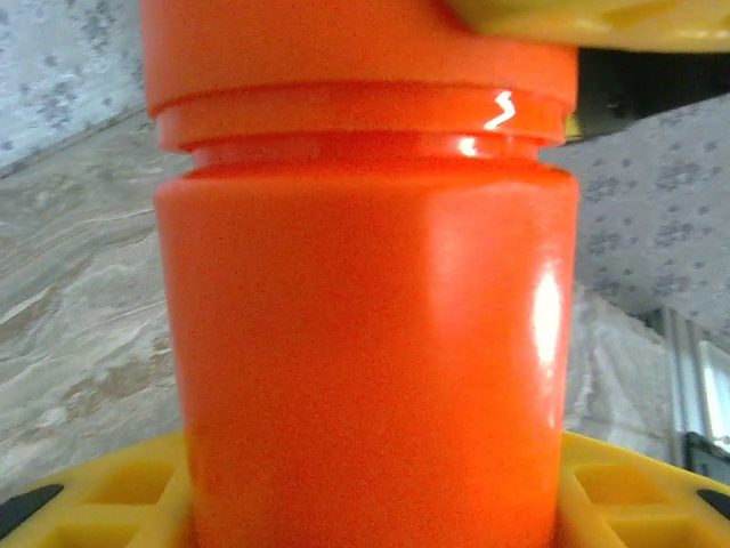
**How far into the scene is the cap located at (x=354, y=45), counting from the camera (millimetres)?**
Approximately 42 millimetres.

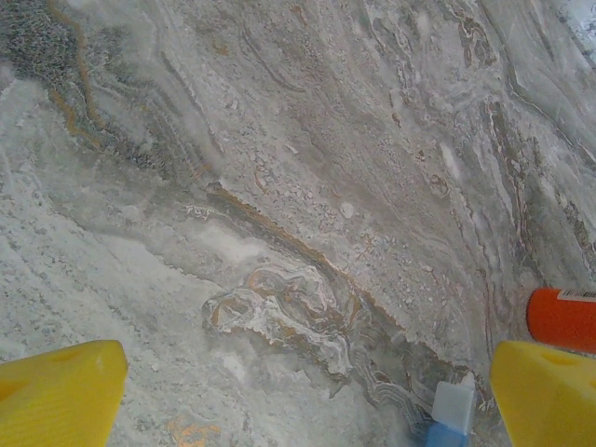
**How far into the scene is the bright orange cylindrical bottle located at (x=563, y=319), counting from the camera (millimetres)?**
Approximately 312 millimetres.

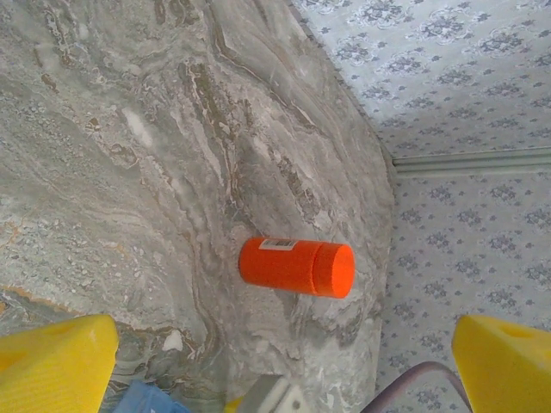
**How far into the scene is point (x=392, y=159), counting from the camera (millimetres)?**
Approximately 870 millimetres.

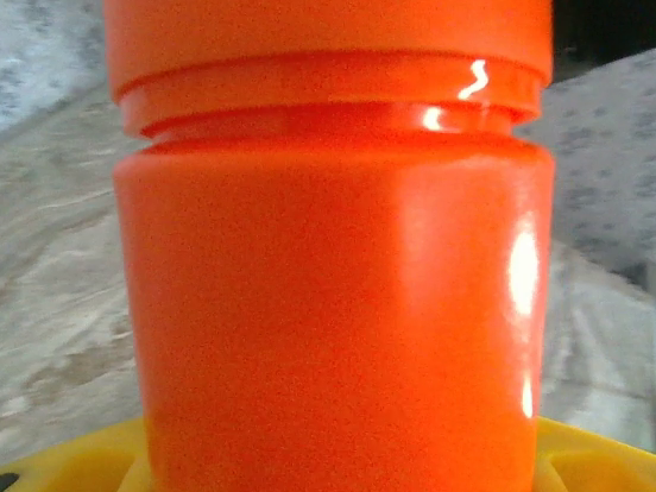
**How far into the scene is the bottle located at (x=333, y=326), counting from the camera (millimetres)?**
Approximately 47 millimetres.

